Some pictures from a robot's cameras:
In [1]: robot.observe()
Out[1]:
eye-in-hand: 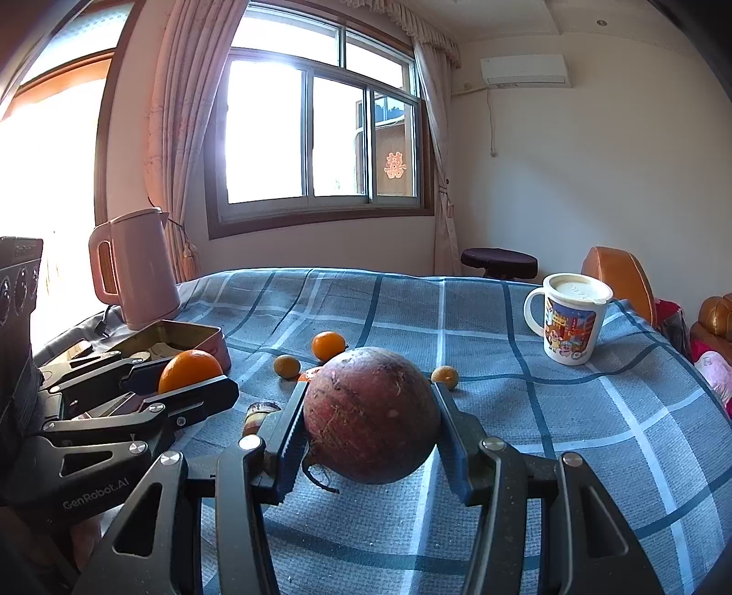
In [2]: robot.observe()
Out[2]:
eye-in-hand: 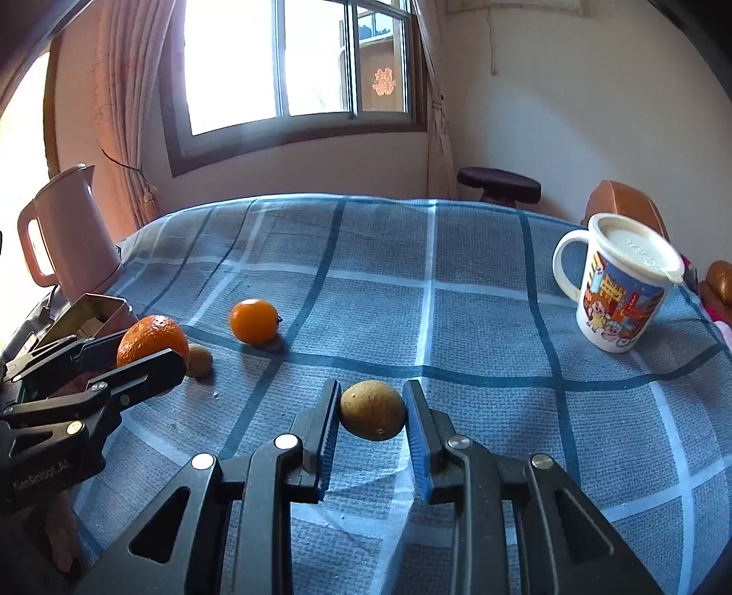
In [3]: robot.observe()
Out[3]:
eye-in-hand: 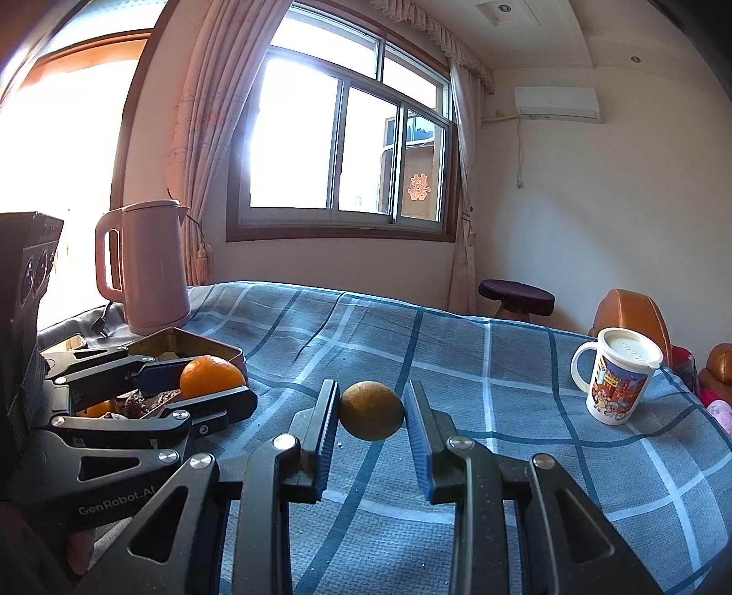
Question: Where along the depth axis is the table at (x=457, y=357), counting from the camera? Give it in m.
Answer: Approximately 0.357 metres.

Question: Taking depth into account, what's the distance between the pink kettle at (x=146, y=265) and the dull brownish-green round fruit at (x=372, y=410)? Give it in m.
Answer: Approximately 0.470 metres.

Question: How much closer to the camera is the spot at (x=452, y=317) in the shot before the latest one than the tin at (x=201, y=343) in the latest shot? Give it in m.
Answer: 0.077 metres.

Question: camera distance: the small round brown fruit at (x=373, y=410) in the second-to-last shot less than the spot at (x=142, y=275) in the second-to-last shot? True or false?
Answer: True.

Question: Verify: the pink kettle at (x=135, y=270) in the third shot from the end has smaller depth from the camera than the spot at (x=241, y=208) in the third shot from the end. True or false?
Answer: True.

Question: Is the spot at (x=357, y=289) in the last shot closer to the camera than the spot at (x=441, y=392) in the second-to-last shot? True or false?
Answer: False.

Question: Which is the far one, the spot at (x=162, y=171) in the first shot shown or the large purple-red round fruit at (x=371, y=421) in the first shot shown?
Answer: The spot at (x=162, y=171) in the first shot shown.

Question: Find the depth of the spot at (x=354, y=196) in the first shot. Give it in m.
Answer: Approximately 1.749 metres.

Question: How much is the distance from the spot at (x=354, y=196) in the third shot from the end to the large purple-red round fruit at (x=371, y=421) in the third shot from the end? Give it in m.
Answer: Approximately 1.863 metres.

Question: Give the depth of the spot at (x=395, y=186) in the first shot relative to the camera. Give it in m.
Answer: Approximately 2.076 metres.

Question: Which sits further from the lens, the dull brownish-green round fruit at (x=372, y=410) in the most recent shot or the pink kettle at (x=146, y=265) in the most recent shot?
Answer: The pink kettle.

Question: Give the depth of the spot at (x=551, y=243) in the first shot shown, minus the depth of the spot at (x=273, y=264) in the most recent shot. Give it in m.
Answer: 0.616 metres.

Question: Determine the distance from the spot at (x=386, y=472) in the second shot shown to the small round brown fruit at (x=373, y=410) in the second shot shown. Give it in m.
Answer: Approximately 0.051 metres.

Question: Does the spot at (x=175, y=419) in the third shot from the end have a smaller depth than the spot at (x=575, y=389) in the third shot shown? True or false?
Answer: True.

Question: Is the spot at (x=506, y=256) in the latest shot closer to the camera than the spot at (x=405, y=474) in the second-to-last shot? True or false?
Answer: False.

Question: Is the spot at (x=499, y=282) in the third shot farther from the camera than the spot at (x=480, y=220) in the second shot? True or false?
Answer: True.

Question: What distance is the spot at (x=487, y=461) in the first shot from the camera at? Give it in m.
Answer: Approximately 0.068 metres.

